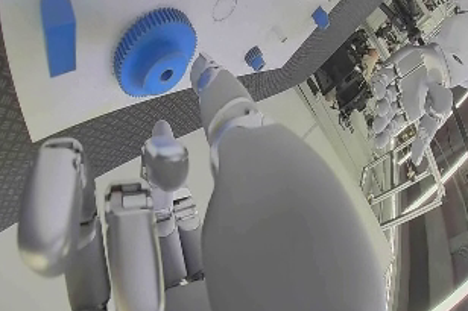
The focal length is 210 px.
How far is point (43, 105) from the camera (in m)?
0.10
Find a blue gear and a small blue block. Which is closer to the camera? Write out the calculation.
Blue gear: at (155, 50), depth: about 11.8 cm
Small blue block: at (58, 29), depth: about 5.7 cm
Compare the depths: 5.7 < 11.8
Closer to the camera: small blue block
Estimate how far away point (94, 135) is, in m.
0.19
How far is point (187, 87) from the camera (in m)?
0.24
